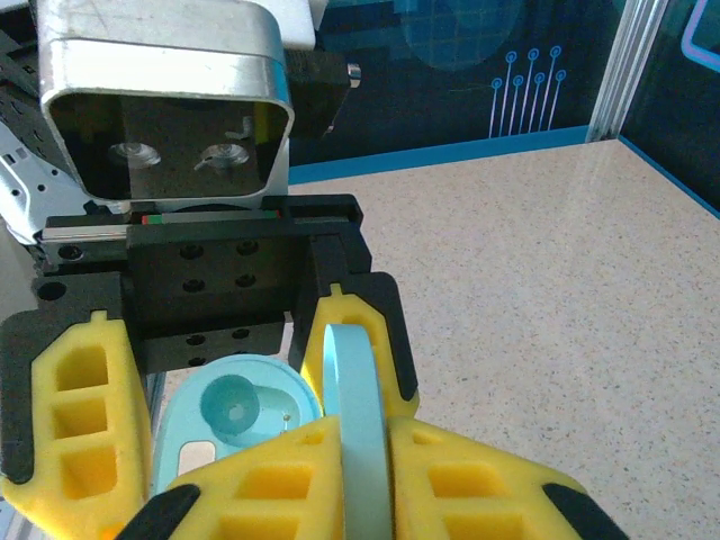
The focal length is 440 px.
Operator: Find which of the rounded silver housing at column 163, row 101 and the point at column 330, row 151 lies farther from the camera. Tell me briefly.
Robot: The point at column 330, row 151, I'd say.
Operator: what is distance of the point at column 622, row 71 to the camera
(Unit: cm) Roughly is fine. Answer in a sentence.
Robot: That's 71 cm.
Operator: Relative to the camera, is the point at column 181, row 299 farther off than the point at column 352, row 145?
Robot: nope
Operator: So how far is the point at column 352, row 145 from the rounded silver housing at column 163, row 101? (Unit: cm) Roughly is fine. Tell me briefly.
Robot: Around 70 cm, point to point.
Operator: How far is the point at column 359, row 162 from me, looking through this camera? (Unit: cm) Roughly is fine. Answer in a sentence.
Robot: I'd say 75 cm.
